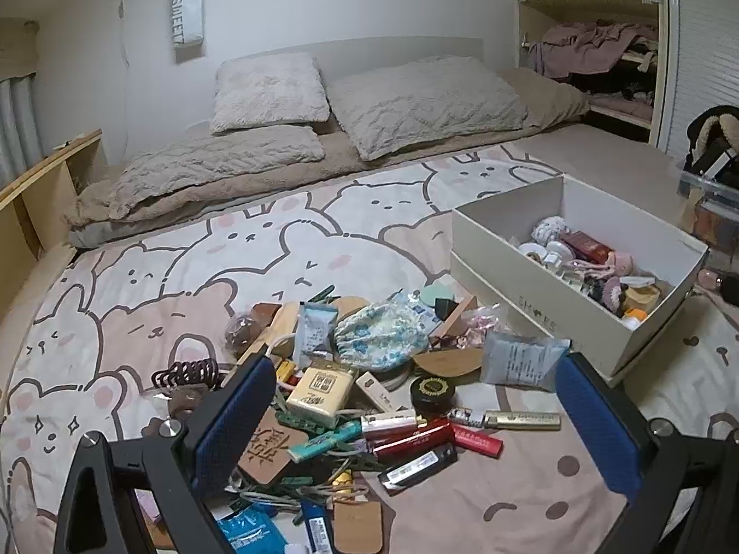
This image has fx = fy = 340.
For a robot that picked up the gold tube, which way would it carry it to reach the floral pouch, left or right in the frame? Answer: Left
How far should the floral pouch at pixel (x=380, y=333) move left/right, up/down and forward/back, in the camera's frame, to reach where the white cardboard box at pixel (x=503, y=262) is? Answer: 15.1 cm to the right, 8.5 cm up, 1.3 cm forward
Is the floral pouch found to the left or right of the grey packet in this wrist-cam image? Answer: Left
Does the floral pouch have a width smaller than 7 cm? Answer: No
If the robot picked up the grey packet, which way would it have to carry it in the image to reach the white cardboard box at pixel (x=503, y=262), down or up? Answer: Up
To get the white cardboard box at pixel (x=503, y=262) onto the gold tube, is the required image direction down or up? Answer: Down
